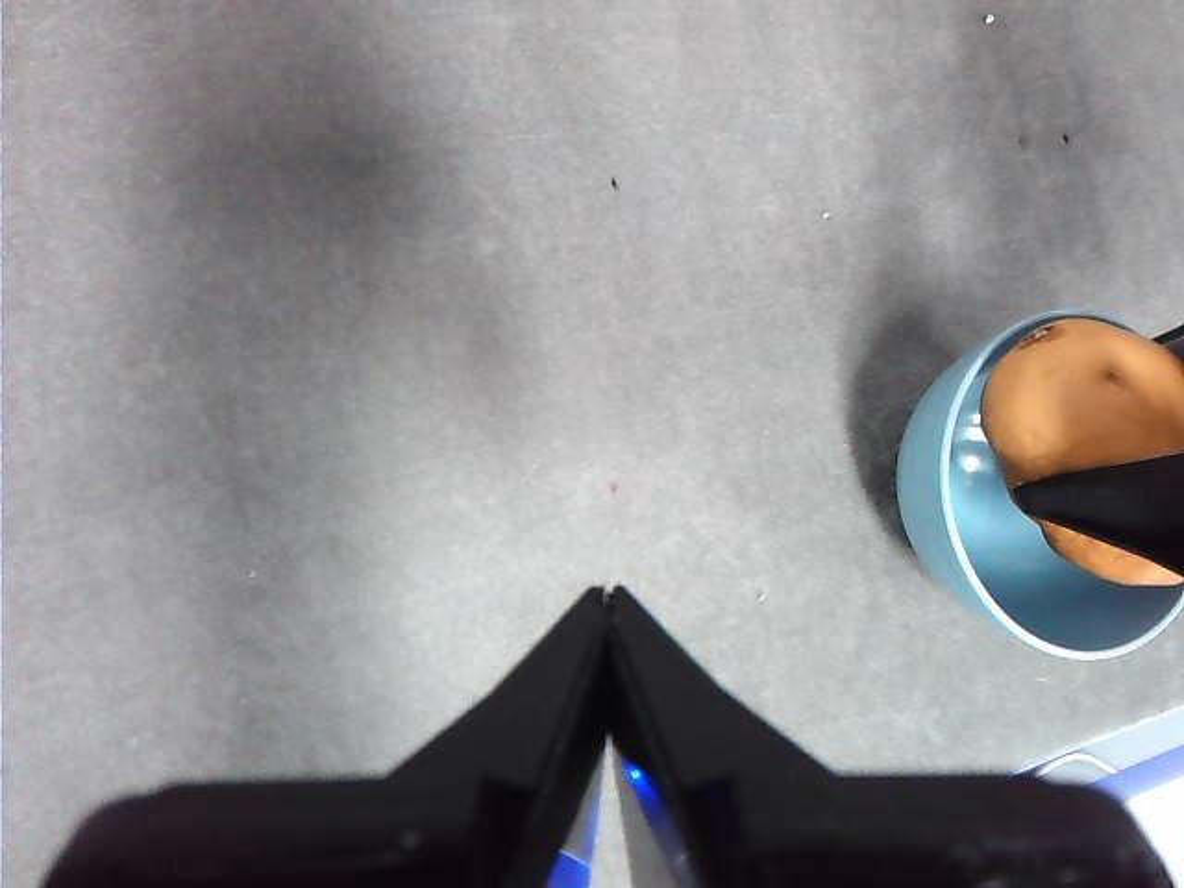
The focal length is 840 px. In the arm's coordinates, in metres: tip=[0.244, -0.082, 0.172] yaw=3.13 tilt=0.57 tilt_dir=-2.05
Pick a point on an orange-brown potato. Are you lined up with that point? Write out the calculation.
Orange-brown potato: pixel (1086, 393)
Spot straight below the gripper: (470, 603)
Gap right in the picture ≈ 0.171 m
Gap up in the picture ≈ 0.063 m
Picture right, in the arm's axes = (cos(yaw), sin(yaw)) = (cos(3.13), sin(3.13)) = (-1.000, 0.012)
Picture up, in the arm's axes = (-sin(yaw), cos(yaw)) = (-0.012, -1.000)
Move = gap right × picture right + gap up × picture up = 0.171 × (-1.000, 0.012) + 0.063 × (-0.012, -1.000) = (-0.172, -0.061) m
Target = tip + move = (0.244, -0.082) + (-0.172, -0.061) = (0.072, -0.143) m
Length of the move = √((-0.172)² + (-0.061)²) = 0.182 m
Lined up (within 0.02 m)? 0.182 ≥ 0.02, so no
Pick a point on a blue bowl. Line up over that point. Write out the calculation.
Blue bowl: pixel (985, 550)
Spot straight below the gripper: (470, 603)
Gap right in the picture ≈ 0.202 m
Gap up in the picture ≈ 0.018 m
Picture right, in the arm's axes = (cos(yaw), sin(yaw)) = (cos(3.13), sin(3.13)) = (-1.000, 0.012)
Picture up, in the arm's axes = (-sin(yaw), cos(yaw)) = (-0.012, -1.000)
Move = gap right × picture right + gap up × picture up = 0.202 × (-1.000, 0.012) + 0.018 × (-0.012, -1.000) = (-0.202, -0.016) m
Target = tip + move = (0.244, -0.082) + (-0.202, -0.016) = (0.042, -0.098) m
Length of the move = √((-0.202)² + (-0.016)²) = 0.203 m
Lined up before the move (within 0.02 m)? 0.203 ≥ 0.02, so no
